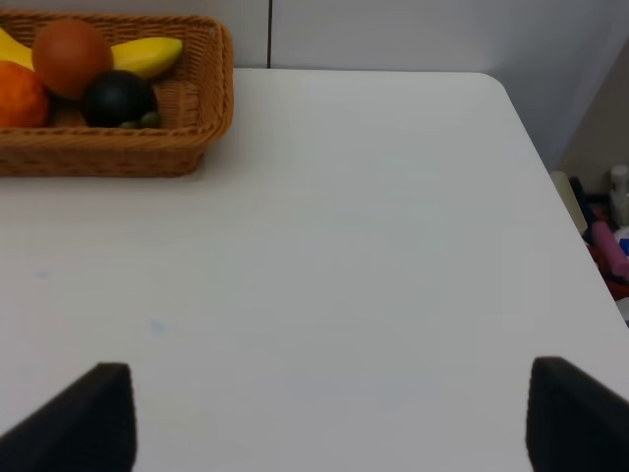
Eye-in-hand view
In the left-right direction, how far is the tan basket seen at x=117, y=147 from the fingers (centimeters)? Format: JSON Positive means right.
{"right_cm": -15.5}
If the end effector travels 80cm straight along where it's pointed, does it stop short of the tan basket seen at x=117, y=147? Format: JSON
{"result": false}
